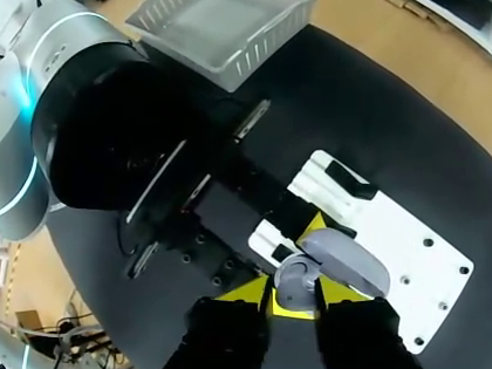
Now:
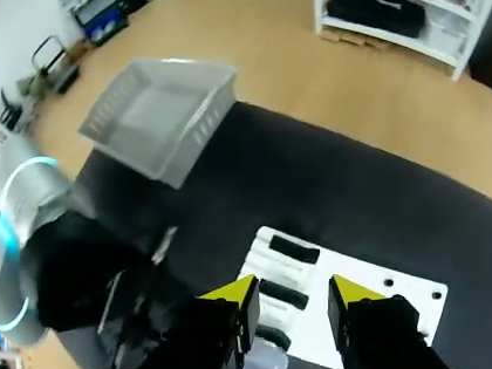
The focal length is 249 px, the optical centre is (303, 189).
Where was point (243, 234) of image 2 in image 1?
[295, 153]
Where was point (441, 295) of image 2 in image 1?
[467, 271]
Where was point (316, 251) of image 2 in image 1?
[373, 187]
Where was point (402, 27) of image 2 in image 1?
[467, 15]
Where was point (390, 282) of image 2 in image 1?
[430, 242]
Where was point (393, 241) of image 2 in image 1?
[439, 204]
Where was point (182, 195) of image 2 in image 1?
[232, 100]
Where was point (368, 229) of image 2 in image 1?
[420, 183]
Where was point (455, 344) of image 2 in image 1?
[464, 326]
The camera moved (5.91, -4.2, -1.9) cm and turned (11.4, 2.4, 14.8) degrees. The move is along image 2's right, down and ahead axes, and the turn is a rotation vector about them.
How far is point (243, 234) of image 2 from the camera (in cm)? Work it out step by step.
Same point in image 1: (295, 153)
Lens distortion: small
With the camera's turn undone = (295, 153) rotated by (-11.4, -2.4, -14.8) degrees = (282, 207)
Shift in x = 282 - 243 = 39 px
Pixels from centre = 282 - 303 = -21 px
Depth = (focal length × move right - pixels from centre × move ahead) / shift = (249 × 5.91 - (-21) × (-1.9)) / 39 = (1471.59 - 39.9) / 39 = 1431.69 / 39 = 36.7 cm
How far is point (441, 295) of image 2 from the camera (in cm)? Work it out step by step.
Same point in image 1: (467, 271)
Lens distortion: too large to triangulate
Estimated depth ≈ 29.6 cm
